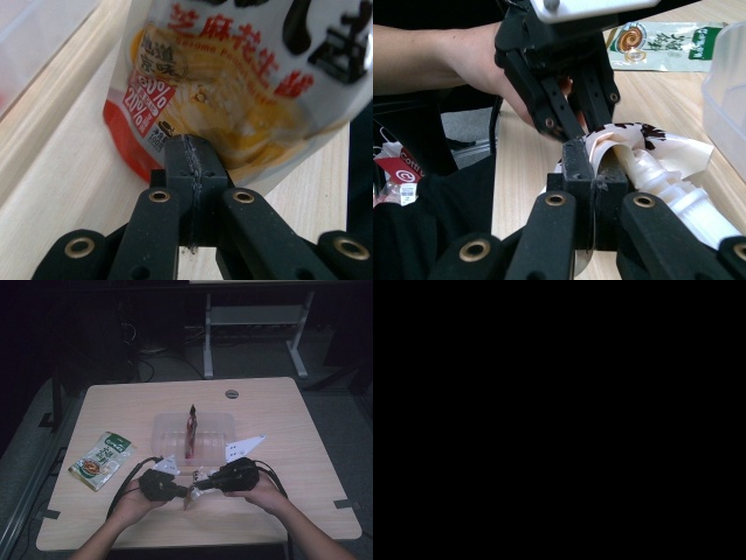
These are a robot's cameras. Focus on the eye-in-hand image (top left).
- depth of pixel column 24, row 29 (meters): 0.119
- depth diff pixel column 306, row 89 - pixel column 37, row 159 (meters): -0.069
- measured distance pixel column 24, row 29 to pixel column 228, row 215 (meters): 0.130
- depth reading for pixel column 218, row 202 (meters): 0.075
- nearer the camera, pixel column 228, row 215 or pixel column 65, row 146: pixel column 228, row 215
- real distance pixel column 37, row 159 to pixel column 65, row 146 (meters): 0.017
